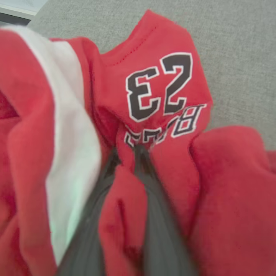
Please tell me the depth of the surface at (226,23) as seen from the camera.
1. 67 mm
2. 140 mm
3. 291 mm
2
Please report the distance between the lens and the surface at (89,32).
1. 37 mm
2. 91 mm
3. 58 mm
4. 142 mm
4
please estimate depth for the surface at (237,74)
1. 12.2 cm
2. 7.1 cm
1
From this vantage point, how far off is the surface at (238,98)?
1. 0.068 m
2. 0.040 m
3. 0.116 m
3
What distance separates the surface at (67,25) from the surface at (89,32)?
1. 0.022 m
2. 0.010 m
1
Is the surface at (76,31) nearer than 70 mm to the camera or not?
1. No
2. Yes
1
